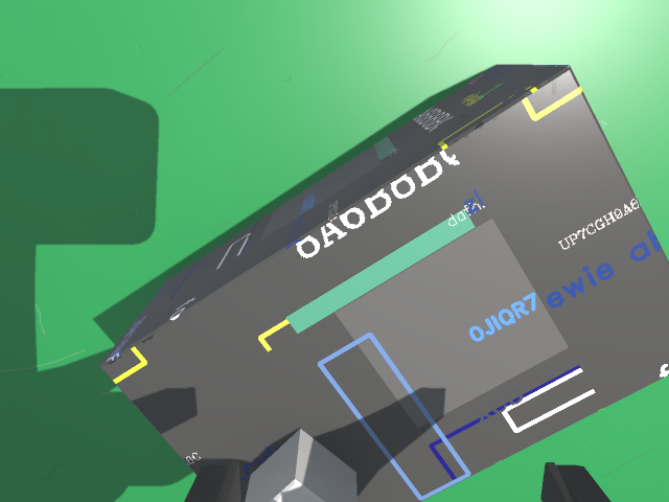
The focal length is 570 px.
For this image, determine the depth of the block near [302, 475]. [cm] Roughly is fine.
15
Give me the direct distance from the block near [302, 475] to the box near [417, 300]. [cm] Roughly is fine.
5
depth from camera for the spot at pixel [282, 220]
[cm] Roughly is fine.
18
